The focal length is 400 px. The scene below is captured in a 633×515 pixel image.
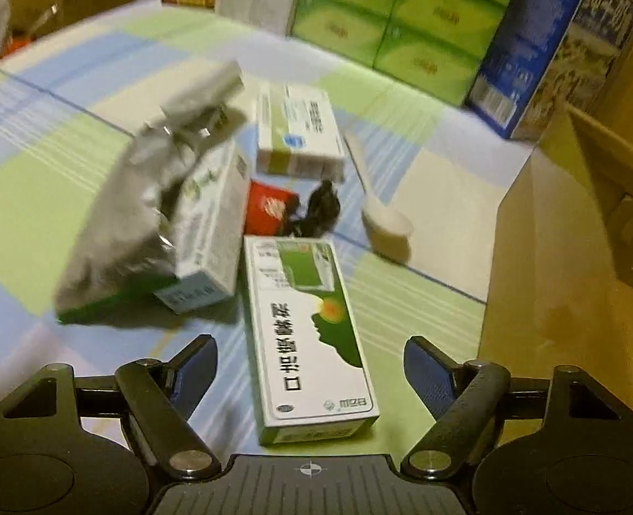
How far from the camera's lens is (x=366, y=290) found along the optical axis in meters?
0.269

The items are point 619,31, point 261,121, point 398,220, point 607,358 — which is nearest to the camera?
point 607,358

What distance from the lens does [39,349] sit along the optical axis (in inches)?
7.13

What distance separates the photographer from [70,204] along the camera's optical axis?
0.828 feet

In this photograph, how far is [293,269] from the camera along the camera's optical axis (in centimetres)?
22.6

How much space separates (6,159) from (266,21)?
407 mm

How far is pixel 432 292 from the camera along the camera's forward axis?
282 millimetres

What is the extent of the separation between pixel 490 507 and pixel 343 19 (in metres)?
0.560

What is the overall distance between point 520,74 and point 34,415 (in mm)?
545

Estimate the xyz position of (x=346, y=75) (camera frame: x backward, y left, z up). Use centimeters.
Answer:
(-48.6, -3.9, 23.2)

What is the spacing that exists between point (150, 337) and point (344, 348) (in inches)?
4.10

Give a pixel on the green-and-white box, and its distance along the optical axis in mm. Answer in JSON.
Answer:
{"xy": [306, 332], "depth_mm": 201}

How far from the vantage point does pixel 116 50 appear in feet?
1.352

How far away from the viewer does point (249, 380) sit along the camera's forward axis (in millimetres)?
208

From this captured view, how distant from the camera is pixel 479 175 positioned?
1.322ft

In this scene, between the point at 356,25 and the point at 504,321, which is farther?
the point at 356,25

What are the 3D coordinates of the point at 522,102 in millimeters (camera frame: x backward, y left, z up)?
(-441, -259, 191)

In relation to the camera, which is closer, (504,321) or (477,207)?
(504,321)
